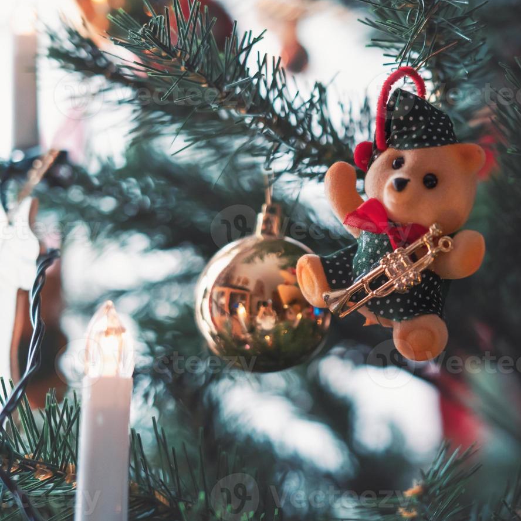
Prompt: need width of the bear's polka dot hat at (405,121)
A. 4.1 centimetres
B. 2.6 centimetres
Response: B

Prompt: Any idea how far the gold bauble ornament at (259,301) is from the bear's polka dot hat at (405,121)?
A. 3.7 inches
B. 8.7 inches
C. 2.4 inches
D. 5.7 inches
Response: A

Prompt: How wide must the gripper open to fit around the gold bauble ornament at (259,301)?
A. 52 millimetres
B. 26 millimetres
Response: A

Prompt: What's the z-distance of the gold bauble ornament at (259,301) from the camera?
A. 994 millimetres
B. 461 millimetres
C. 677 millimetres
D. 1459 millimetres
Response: B

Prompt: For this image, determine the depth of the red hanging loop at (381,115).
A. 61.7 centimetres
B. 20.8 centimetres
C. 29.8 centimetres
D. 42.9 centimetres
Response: D

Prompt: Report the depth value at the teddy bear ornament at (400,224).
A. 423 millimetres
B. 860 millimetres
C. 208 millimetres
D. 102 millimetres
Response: A

